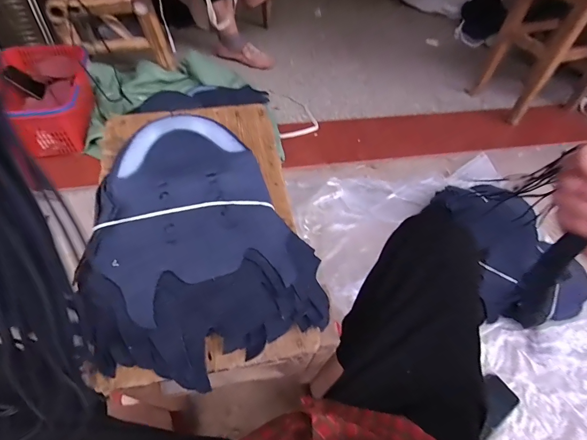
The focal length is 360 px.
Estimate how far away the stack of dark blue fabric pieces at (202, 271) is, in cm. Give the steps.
Endpoints: (201, 116), (201, 393)
Physical span ≈ 30.8 cm
Span in the image = 393 - 116 = 277 px
Depth = focal length * physical span / span in the image = 360 * 30.8 / 277 = 40.0 cm
